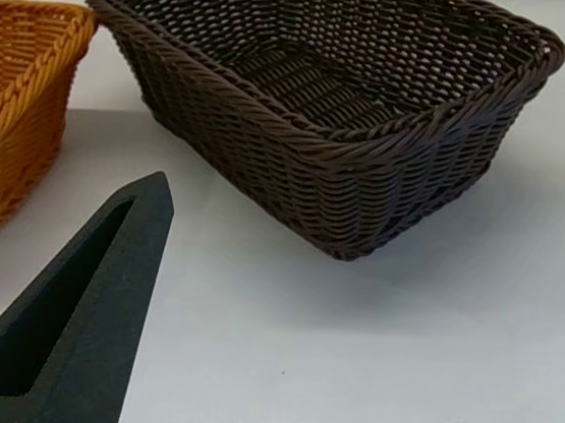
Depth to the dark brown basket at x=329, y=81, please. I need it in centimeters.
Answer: 52.2
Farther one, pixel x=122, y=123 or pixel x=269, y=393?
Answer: pixel x=122, y=123
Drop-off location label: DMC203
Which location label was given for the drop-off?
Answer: The drop-off location label is DMC203.
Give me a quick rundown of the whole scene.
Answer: Two woven baskets sit on a plain white surface, a dark brown one at the top and an orange-tan one partly cut off at the left edge. A dark, pointed gripper finger comes in from the lower left. The part of the dark basket's inside that shows looks empty.
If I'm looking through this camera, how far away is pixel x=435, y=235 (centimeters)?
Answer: 37.6
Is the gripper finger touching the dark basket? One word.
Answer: No
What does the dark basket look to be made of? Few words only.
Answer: Woven wicker or plastic rattan
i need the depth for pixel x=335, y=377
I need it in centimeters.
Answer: 30.1
